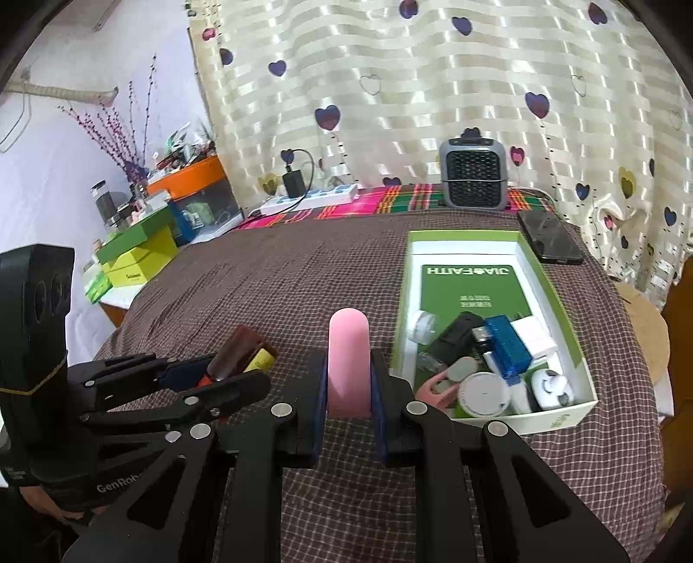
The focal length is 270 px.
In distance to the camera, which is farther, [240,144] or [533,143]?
[240,144]

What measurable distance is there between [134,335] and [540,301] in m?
0.521

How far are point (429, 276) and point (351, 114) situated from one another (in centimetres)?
41.7

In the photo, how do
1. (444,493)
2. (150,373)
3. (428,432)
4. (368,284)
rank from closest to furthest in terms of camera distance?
(444,493) → (428,432) → (150,373) → (368,284)

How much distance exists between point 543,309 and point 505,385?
111 mm

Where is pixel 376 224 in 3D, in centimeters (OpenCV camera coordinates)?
(5.0, -10.4, 40.7)

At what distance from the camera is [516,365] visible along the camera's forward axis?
14.2cm

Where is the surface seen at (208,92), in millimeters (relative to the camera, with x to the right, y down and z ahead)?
(-355, -518, 482)

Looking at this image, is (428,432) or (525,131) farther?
(525,131)

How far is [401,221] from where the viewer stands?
400 millimetres

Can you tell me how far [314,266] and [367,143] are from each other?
13.61 inches

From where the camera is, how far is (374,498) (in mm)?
119

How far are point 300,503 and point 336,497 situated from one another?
0.075 ft

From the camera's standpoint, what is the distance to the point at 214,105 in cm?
50.9

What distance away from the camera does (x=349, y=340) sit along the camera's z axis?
0.112 meters

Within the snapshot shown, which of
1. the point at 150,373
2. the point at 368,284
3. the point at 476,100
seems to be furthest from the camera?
the point at 476,100

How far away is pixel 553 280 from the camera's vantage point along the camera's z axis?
0.218m

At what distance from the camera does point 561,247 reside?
0.811ft

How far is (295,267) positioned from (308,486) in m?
0.271

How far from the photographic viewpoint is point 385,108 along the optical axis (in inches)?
17.49

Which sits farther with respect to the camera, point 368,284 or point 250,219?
point 250,219

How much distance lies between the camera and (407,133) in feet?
1.547

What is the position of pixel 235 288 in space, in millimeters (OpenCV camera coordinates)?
(-151, -4, 348)
